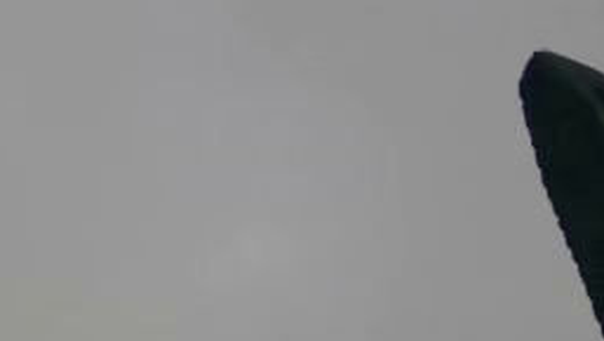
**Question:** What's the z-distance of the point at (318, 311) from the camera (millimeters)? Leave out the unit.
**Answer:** 265

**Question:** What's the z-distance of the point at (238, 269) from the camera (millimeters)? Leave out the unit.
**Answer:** 268

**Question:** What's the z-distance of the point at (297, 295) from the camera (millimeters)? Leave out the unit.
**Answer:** 267

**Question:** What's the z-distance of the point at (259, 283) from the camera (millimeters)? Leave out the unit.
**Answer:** 267

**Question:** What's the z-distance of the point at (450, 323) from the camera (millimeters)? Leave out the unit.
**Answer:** 274

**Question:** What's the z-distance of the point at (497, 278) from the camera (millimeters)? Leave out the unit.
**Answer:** 292

